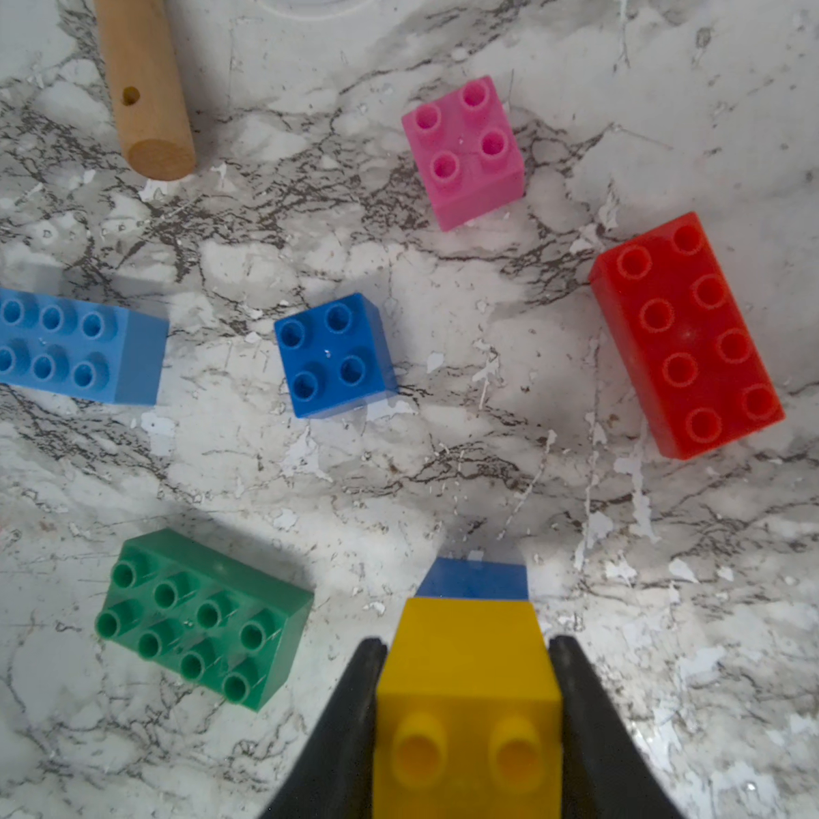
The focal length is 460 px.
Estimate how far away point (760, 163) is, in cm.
15.4
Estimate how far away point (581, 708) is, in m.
0.07
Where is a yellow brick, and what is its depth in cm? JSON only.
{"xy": [467, 738], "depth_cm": 7.5}
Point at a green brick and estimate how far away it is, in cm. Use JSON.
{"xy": [203, 615], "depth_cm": 14.9}
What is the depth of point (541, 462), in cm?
15.9
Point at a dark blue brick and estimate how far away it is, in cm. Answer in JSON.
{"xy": [331, 339], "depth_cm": 15.0}
